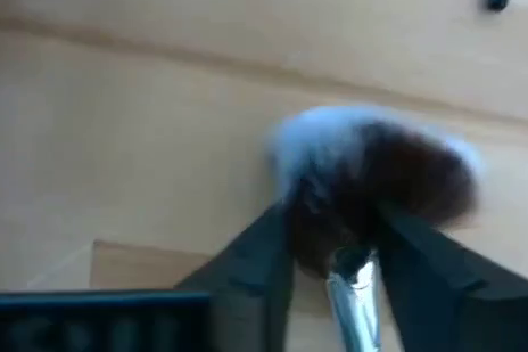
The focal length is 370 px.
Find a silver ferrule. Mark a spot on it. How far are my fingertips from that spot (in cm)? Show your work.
Where the fingertips would meet: pixel (337, 214), depth ≈ 11.0 cm
Silver ferrule: pixel (352, 289), depth ≈ 9.2 cm
Ahead = object depth - fingertip depth = 9.2 - 11.0 = -1.8 cm
Right of the fingertips ≈ 0.2 cm
Down from the fingertips ≈ 1.6 cm
Total distance = sqrt(ahead^2 + right^2 + down^2) = sqrt((-1.8)^2 + 0.2^2 + 1.6^2) = 2.4 cm
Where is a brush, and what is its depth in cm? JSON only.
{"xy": [360, 158], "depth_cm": 9.0}
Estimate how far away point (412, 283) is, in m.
0.074
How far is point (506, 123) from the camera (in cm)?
9.8
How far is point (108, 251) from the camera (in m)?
0.099
